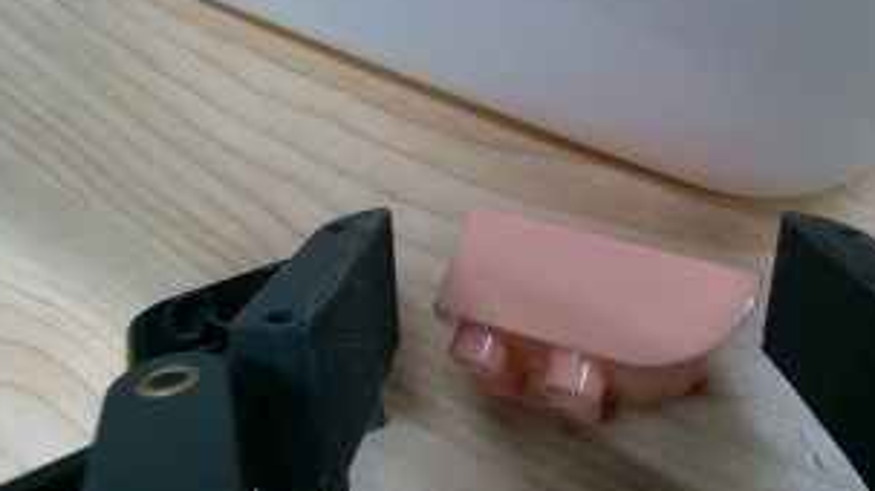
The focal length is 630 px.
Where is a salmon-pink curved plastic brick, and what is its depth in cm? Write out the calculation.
Location: (590, 316)
Edges: (441, 293), (705, 356)
Apparent span = sqrt((705 - 441)^2 + (356 - 293)^2) = 271 px
Physical span: about 3.6 cm
Depth = focal length * physical span / apparent span = 630 * 3.6 / 271 = 8.4 cm
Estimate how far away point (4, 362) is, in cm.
13.6
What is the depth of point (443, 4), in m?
0.116
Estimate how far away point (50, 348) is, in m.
0.136
